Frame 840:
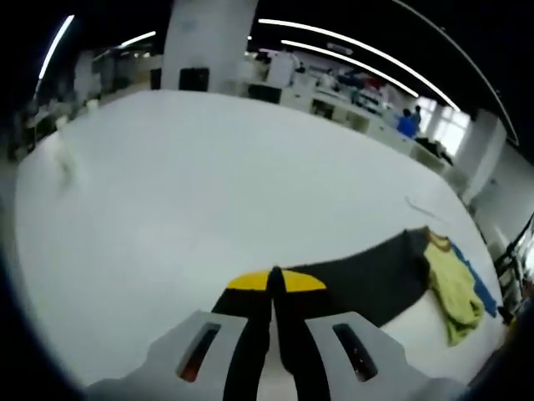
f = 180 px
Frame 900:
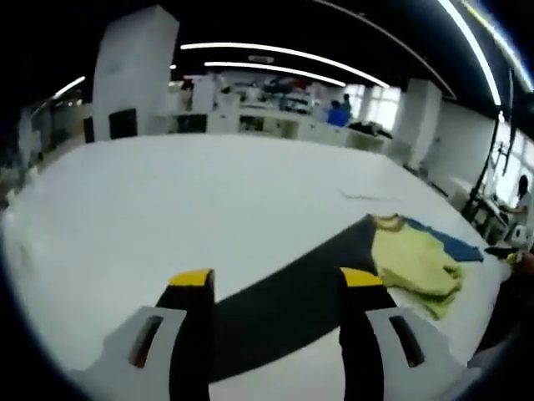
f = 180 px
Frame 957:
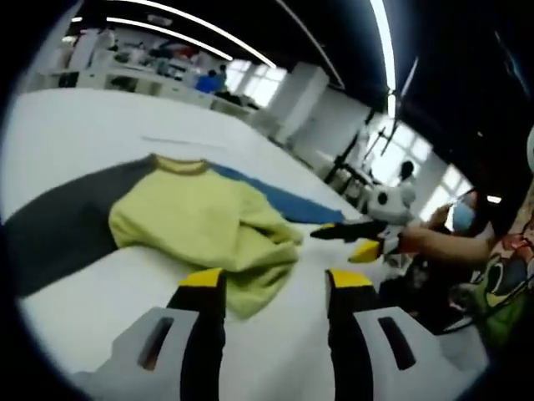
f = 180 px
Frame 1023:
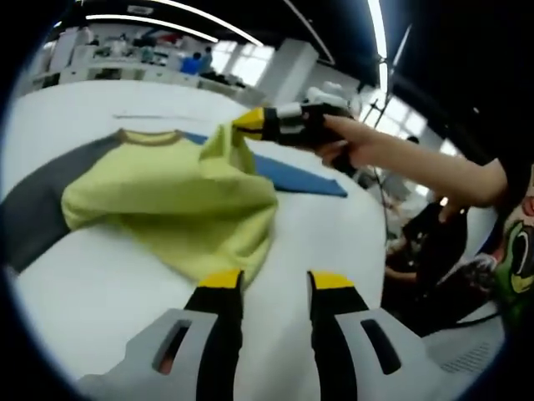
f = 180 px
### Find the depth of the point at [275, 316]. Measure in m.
0.13

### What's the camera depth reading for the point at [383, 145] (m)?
0.21

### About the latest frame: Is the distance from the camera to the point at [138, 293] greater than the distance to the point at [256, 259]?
no

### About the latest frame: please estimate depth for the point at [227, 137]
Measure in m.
0.22

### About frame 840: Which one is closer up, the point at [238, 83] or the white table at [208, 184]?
white table at [208, 184]

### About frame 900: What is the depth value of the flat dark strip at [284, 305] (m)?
0.19

